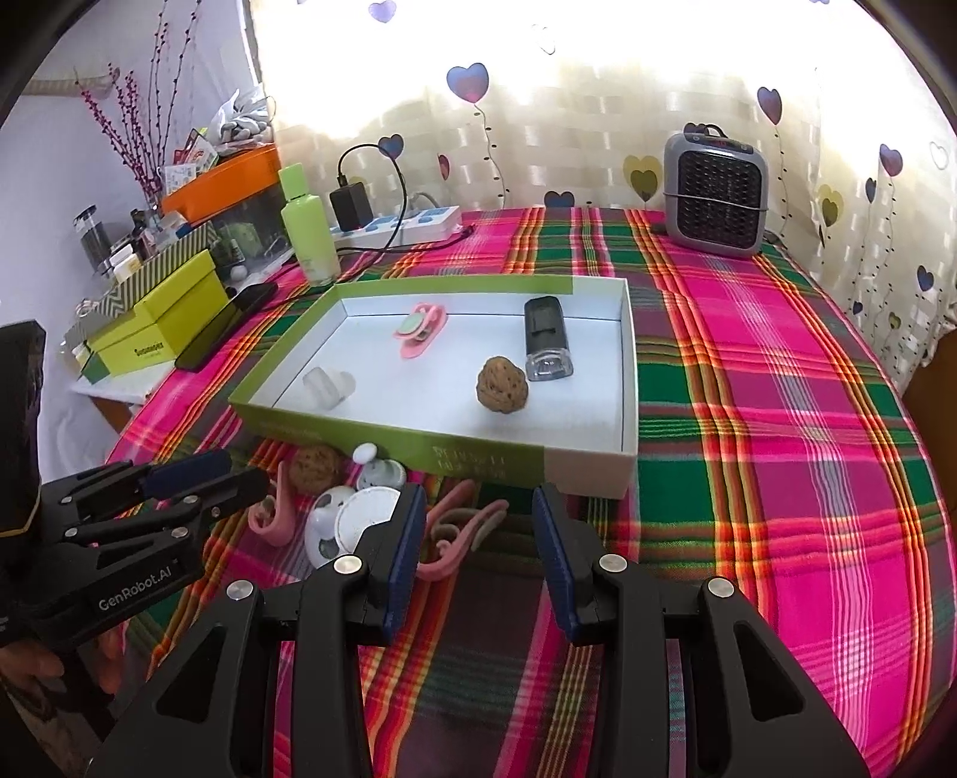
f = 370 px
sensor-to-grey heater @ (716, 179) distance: 25.8 centimetres.
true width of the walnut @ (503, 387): 2.6 centimetres.
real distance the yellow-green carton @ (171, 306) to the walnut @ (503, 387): 46.5 centimetres.
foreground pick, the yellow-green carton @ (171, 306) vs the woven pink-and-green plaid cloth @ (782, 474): The woven pink-and-green plaid cloth.
